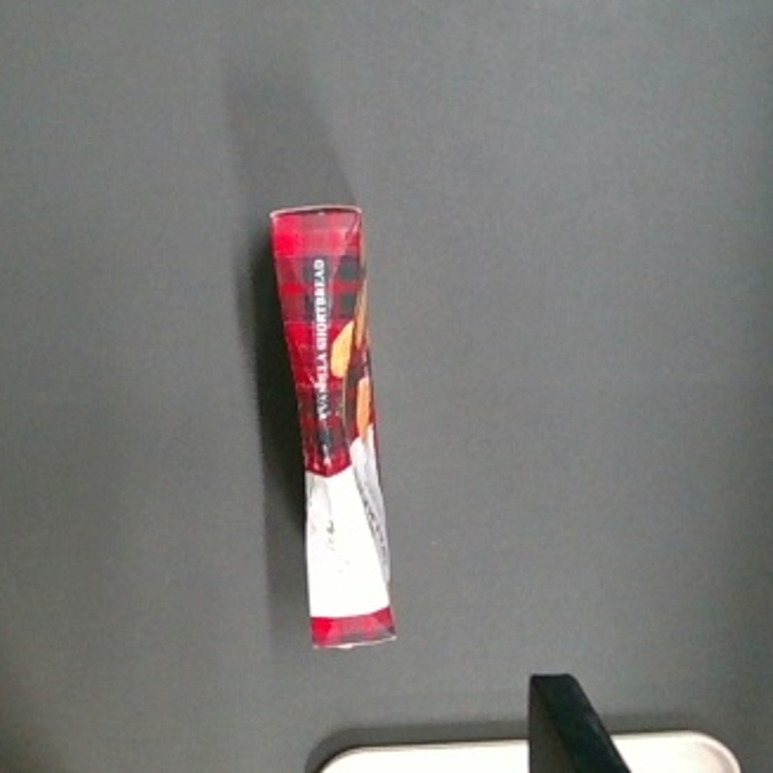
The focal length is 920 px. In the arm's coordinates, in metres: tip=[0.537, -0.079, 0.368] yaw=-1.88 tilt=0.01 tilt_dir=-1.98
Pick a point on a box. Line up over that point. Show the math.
Box: at (339, 429)
Spot straight below the gripper: (287, 377)
Gap right in the image ≈ 0.026 m
Gap up in the image ≈ -0.008 m
Image right, in the arm's axes = (cos(yaw), sin(yaw)) = (cos(-1.88), sin(-1.88)) = (-0.304, -0.953)
Image up, in the arm's axes = (-sin(yaw), cos(yaw)) = (0.953, -0.304)
Move = gap right * image right + gap up * image up = 0.026 * (-0.304, -0.953) + (-0.008) * (0.953, -0.304) = (-0.016, -0.022) m
New position = tip + move = (0.537, -0.079) + (-0.016, -0.022) = (0.521, -0.101) m
Distance to move = sqrt((-0.016)^2 + (-0.022)^2) = 0.027 m
Lined up before moving (within 0.02 m)? 0.027 >= 0.02, so no
